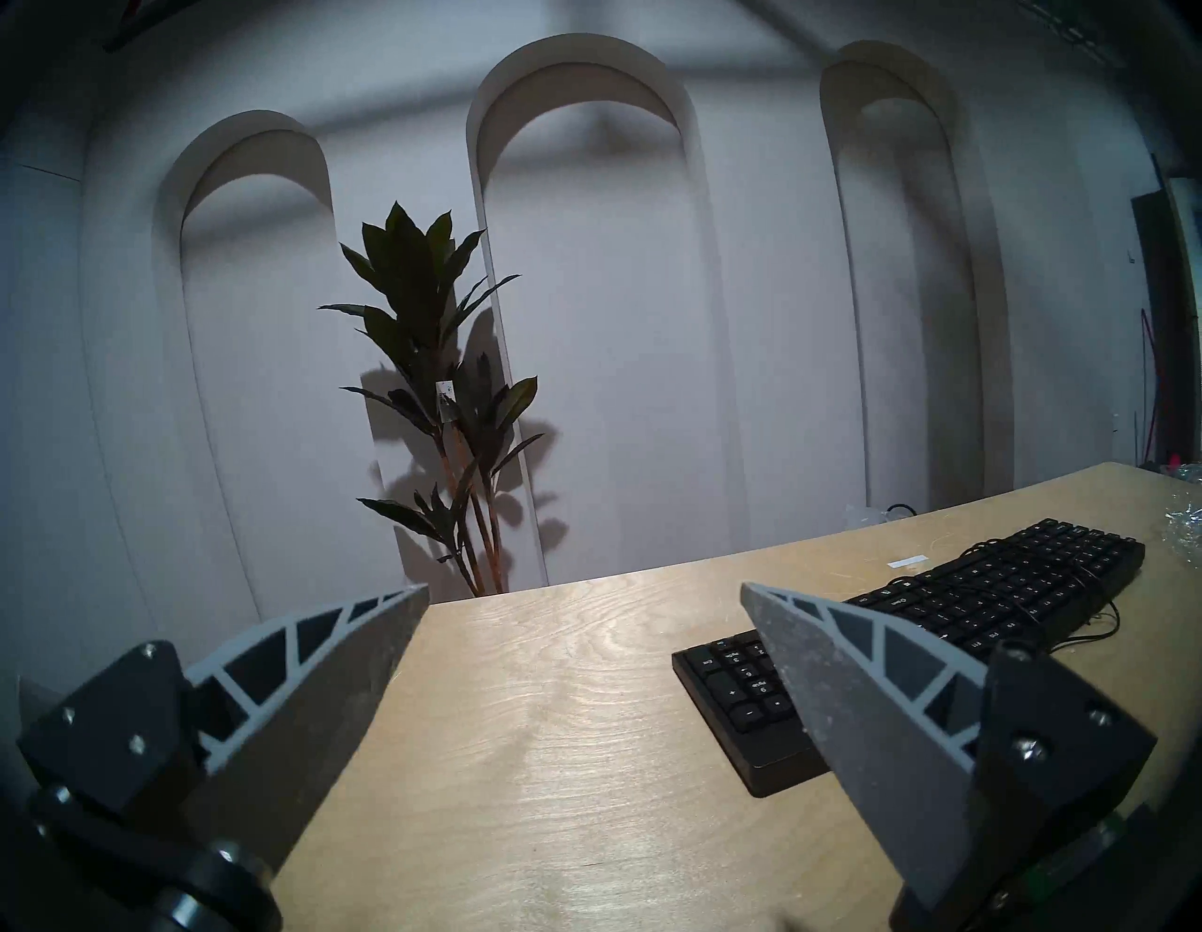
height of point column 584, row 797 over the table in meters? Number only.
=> 0.000
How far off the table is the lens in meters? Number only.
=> 0.235
